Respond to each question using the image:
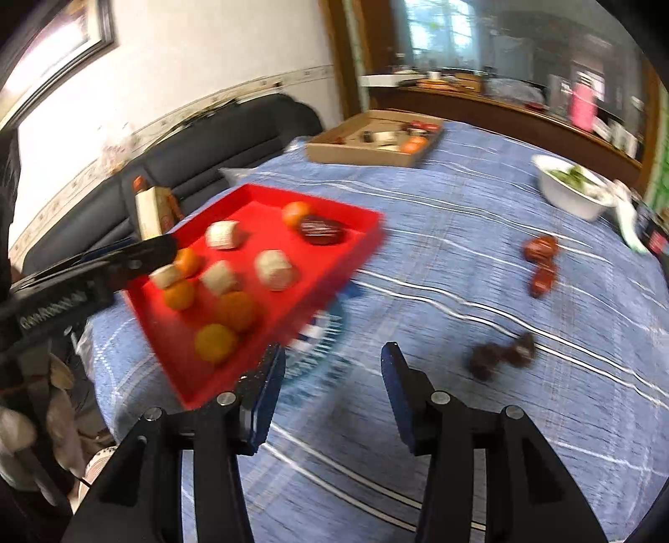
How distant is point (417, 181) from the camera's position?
0.334 m

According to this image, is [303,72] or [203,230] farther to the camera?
[303,72]

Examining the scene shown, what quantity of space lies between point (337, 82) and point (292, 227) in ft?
4.370

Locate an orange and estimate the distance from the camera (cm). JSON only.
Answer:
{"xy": [179, 293], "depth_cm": 21.8}

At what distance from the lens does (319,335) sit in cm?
19.5

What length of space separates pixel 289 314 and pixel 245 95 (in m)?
1.432

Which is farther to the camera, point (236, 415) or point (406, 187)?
point (406, 187)

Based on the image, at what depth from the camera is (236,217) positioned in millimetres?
343

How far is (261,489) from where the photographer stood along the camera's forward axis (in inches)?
4.61

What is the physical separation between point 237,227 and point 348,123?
41.0cm

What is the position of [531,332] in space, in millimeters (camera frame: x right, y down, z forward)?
(159, 42, 158)

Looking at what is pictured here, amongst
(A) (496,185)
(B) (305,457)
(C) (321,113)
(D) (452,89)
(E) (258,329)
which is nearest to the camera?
(B) (305,457)

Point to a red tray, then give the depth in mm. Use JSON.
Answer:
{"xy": [363, 234], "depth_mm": 220}

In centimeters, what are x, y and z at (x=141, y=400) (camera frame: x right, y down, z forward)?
(-16.8, 10.5, 15.9)

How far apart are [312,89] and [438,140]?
1.233 m

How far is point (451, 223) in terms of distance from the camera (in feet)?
0.866

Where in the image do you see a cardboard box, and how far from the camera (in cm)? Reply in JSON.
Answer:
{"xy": [368, 157], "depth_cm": 37.3}

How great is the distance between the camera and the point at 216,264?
0.748 feet

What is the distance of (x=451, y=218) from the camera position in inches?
10.62

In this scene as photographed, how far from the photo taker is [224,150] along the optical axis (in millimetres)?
980

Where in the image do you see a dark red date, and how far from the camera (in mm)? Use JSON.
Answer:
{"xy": [322, 228], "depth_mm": 254}
